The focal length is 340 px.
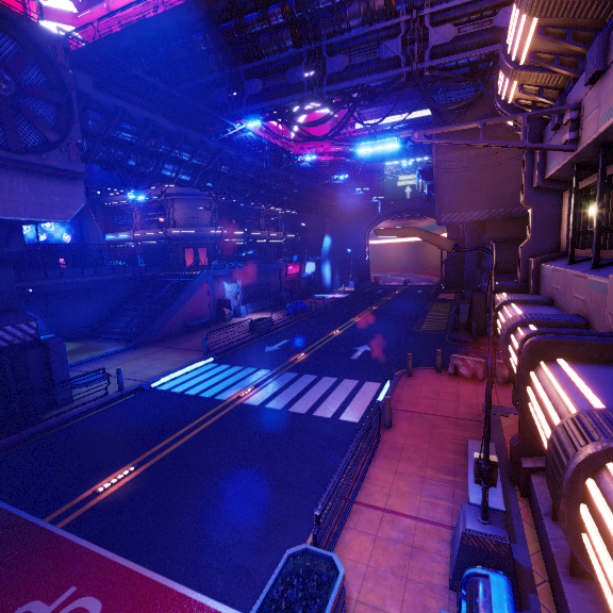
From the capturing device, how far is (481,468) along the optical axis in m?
5.92

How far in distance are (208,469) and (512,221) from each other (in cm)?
2125

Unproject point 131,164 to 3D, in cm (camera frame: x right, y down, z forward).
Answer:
(-883, -720, 1729)

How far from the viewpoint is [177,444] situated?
11.2 m

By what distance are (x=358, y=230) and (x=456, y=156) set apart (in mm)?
35338

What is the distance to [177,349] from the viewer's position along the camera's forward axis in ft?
72.0

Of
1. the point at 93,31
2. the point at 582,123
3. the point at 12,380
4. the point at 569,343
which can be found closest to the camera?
the point at 569,343

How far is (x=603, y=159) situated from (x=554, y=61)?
193 cm

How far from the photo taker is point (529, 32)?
4681 mm

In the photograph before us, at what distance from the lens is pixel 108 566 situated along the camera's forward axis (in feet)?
22.7

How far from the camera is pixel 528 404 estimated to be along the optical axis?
328 centimetres

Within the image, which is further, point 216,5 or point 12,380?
point 216,5

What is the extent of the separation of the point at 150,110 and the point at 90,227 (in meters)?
21.6

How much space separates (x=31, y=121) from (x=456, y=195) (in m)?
20.1

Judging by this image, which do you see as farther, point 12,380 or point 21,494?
point 12,380

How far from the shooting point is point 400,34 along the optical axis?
15.5 metres

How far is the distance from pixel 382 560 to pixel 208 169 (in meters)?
21.5

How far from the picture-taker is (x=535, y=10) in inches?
161

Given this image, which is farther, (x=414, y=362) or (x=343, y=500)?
(x=414, y=362)

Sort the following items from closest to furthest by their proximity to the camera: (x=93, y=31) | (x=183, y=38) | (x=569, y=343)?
(x=569, y=343) → (x=183, y=38) → (x=93, y=31)

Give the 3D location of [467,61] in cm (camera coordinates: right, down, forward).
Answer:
(743, -1130, 1529)

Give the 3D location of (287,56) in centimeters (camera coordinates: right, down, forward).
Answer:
(-98, -1335, 1797)

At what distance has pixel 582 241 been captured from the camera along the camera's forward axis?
253 inches
